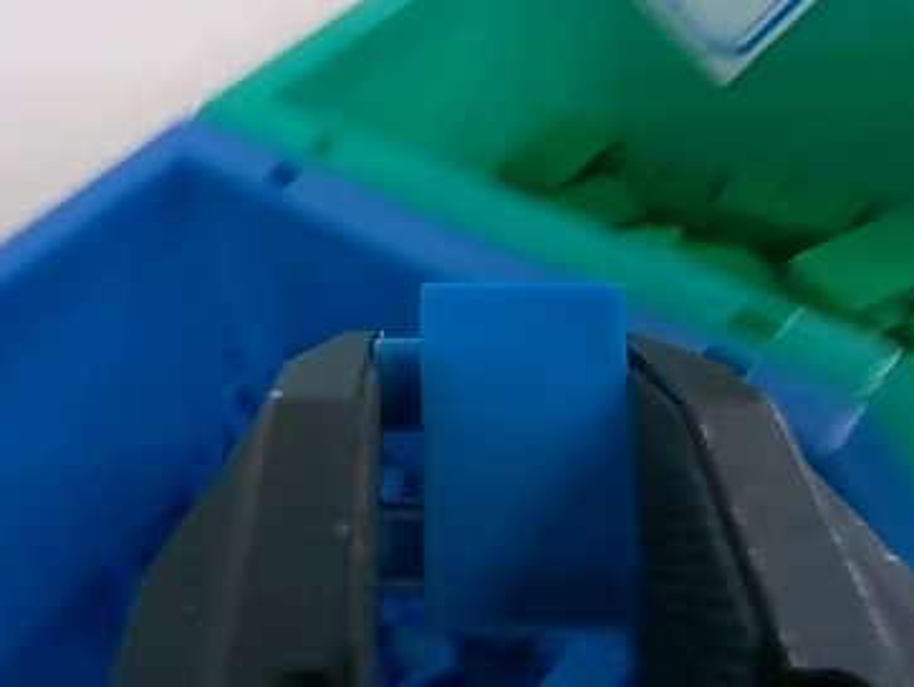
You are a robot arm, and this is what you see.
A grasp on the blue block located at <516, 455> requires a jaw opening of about eighteen millimetres.
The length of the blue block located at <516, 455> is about thirty millimetres.
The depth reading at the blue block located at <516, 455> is eighty-five millimetres.
